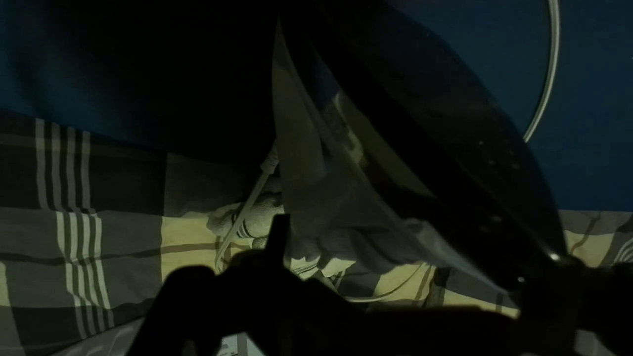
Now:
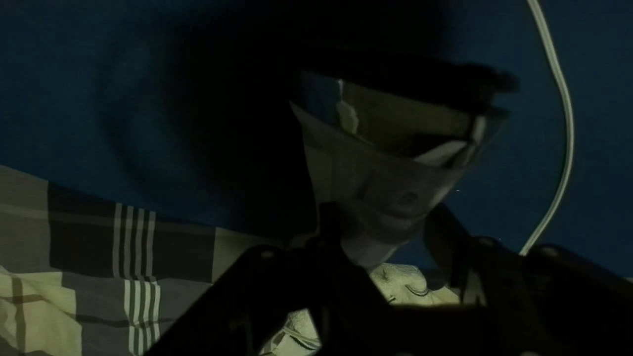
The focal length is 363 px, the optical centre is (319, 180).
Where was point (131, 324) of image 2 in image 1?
[68, 261]
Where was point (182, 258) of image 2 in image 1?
[127, 187]
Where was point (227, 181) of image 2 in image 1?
[180, 97]
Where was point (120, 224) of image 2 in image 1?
[45, 146]
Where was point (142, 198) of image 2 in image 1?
[71, 113]
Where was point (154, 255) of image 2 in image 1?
[91, 184]
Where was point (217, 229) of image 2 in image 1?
[169, 155]
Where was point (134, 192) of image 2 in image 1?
[59, 105]
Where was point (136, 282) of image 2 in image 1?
[71, 214]
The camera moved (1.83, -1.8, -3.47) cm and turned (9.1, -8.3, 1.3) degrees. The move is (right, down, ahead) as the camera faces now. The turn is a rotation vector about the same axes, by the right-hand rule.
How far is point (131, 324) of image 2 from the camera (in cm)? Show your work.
In image 1: (68, 261)
Lens distortion: small
Corrected for the turn = (68, 261) rotated by (-9.1, 8.3, -1.3) degrees = (132, 320)
Shift in y = 320 - 324 = -4 px, too small to triangulate
Estimated depth ≈ 42.0 cm
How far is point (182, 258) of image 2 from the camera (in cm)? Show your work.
In image 1: (127, 187)
Lens distortion: small
Corrected for the turn = (127, 187) rotated by (-9.1, 8.3, -1.3) degrees = (188, 247)
Shift in y = 247 - 258 = -11 px
Pixels from centre = 247 - 180 = 67 px
Depth = (focal length · move down - pixels from centre · move ahead) / shift = (363 · (-1.8) - 67 · (-3.47)) / (-11) = (-653.4 - (-232.49)) / (-11) = -420.91 / (-11) = 38.3 cm
